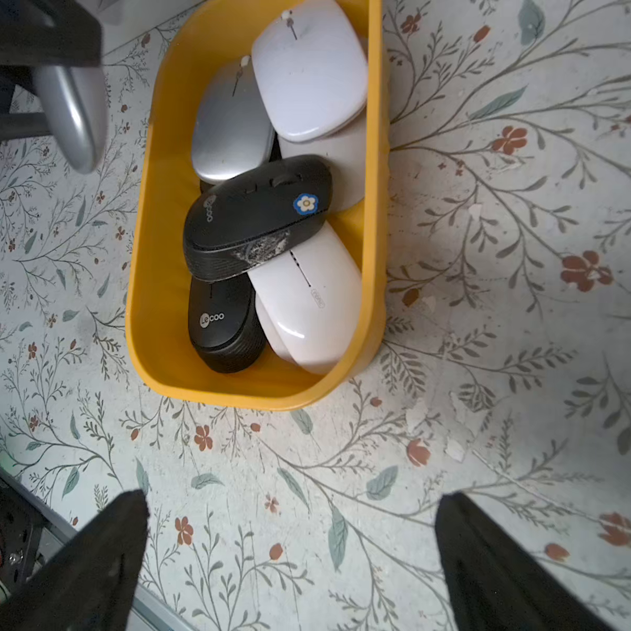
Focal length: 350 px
**Question:** In the wrist image, what vertical offset does the black mouse at pixel (x=259, y=213) have from the end effector's pointing axis, in mm?
**Answer:** Up 47 mm.

**Question:** Ignoring left-right and up-down, how far ahead of the fingers along the tool axis is the storage box at pixel (x=224, y=27), in mm?
**Answer:** 234 mm.

**Question:** Relative to my gripper, is the storage box at pixel (x=224, y=27) on the left or the right?
**Answer:** Left.

**Question:** How much lateral travel brings the tool tip in line with the black mouse at pixel (x=259, y=213), in mm?
**Answer:** Left 20 mm.

**Question:** In the image, to point at the storage box at pixel (x=224, y=27), up or down for the end effector?
**Answer:** Up.

**Question:** how far till the fingertips are even with the black mouse at pixel (x=259, y=213)
Give it in mm.
**Answer:** 125 mm.

